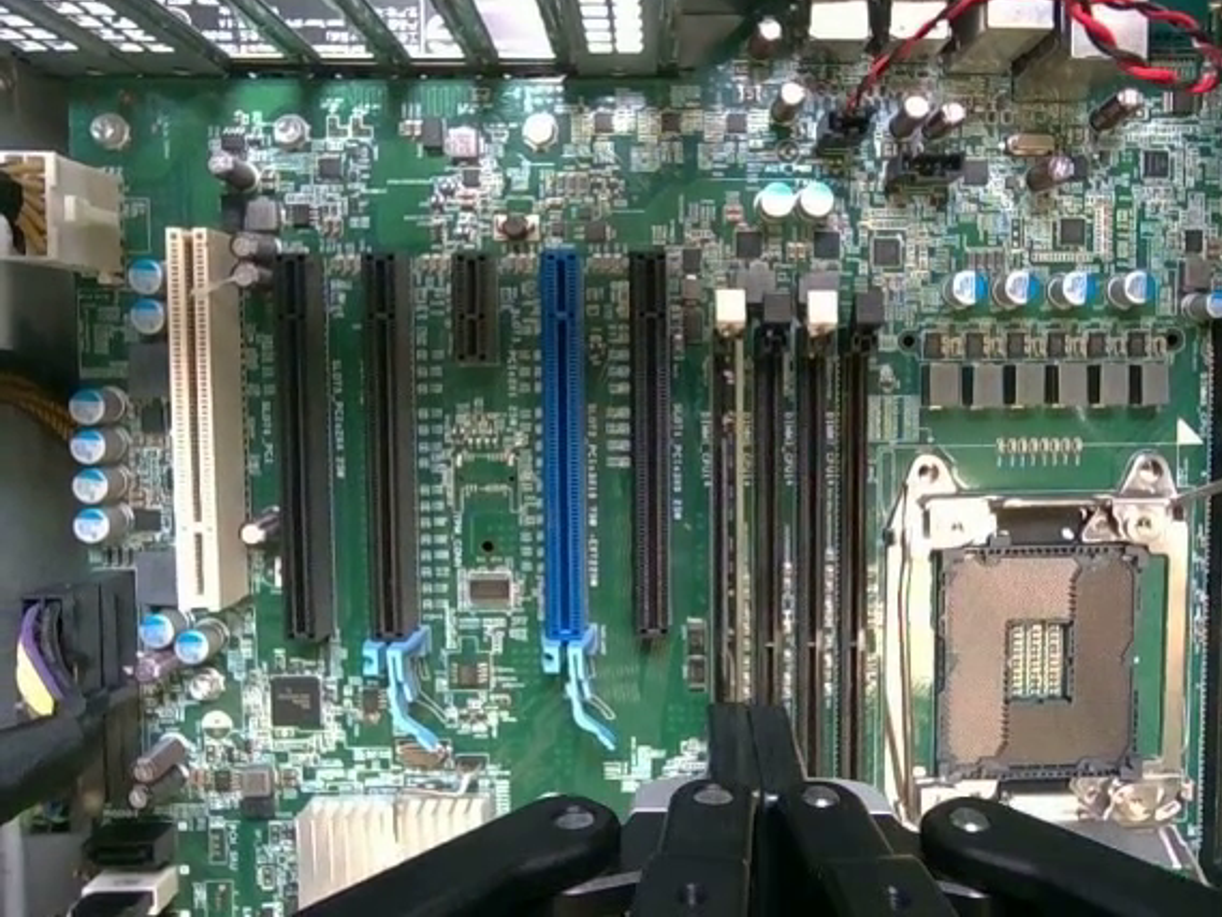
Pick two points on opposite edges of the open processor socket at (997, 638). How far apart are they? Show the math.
Real size ≈ 7.8 cm
Edge pixels: (883, 638), (1186, 638)
Size in the image = 1186 - 883 = 303 px
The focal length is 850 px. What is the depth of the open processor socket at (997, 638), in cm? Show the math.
Distance from the camera = focal length · real size / size in the image = 850 · 7.8 / 303 = 21.9 cm
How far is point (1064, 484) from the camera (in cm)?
21.1
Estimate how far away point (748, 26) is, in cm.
20.3
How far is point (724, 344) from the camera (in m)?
0.19
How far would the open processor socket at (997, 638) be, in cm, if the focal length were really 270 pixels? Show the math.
Distance from the camera = focal length · real size / size in the image = 270 · 7.8 / 303 = 7.0 cm
